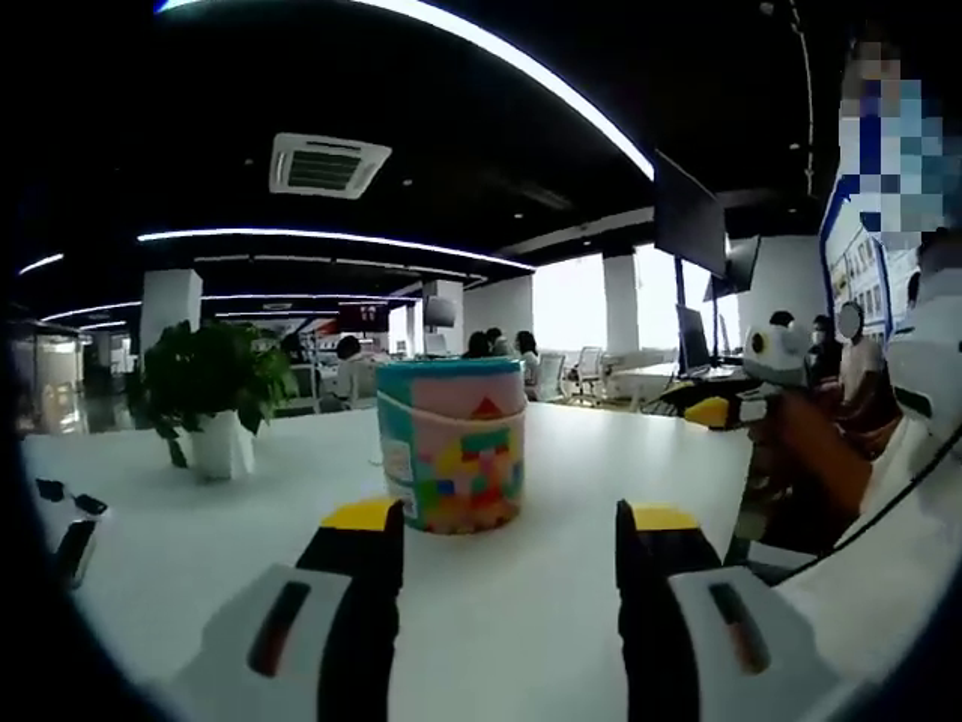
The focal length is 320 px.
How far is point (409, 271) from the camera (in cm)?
577.5
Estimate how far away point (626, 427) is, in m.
0.78
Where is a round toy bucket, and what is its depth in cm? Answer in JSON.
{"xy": [448, 414], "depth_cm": 32.5}
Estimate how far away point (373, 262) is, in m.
5.09
